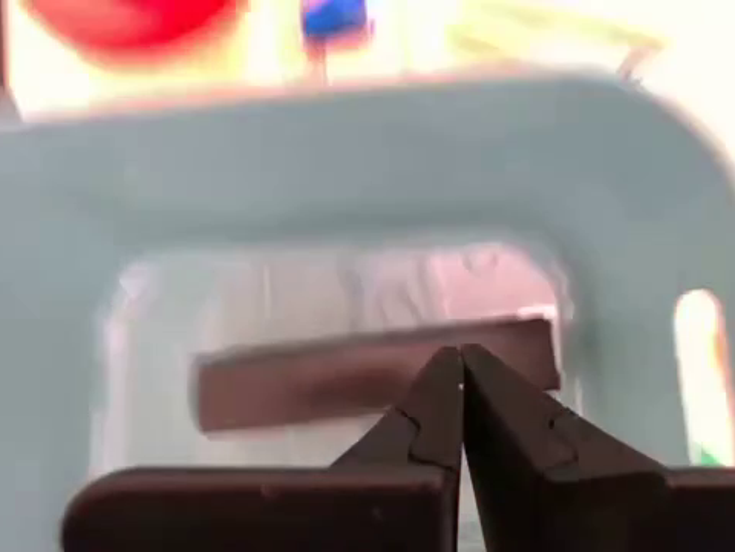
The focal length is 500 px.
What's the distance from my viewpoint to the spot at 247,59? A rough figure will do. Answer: ~29cm
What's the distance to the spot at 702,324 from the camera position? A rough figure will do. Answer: ~22cm
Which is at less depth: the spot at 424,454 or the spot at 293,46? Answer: The spot at 424,454
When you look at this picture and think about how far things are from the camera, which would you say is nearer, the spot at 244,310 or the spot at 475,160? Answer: The spot at 475,160
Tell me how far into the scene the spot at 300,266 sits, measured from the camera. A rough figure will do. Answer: ~26cm
